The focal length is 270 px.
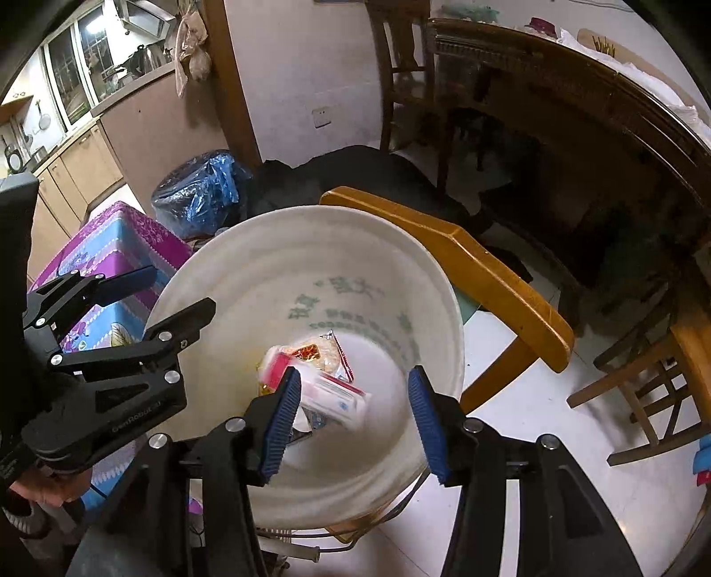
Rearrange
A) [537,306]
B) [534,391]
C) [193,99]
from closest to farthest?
1. [537,306]
2. [534,391]
3. [193,99]

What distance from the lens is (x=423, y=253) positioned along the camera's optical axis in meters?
0.196

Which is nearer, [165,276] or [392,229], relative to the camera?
[392,229]

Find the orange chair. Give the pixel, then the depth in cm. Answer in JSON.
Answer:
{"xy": [480, 266], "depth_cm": 20.3}

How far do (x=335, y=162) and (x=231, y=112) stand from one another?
0.490 metres

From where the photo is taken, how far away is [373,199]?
0.850 feet

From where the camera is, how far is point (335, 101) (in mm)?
980

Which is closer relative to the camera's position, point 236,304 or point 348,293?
point 236,304

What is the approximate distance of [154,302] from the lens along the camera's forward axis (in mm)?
371

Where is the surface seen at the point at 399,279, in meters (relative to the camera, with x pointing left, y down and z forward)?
(-0.041, -0.022, 0.247)

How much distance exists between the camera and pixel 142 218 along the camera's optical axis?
450 millimetres

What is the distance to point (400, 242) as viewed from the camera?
21.4 cm

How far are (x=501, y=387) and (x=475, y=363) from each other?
0.519 meters

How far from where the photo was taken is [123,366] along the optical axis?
8.6 cm

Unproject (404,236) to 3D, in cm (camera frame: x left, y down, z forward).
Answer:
(-3.8, -5.2, 20.5)

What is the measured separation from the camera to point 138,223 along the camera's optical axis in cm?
43.6

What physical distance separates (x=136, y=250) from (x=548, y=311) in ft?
2.004

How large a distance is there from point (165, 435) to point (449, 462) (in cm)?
8.4

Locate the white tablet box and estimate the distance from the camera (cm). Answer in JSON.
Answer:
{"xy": [331, 394], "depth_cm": 33.3}
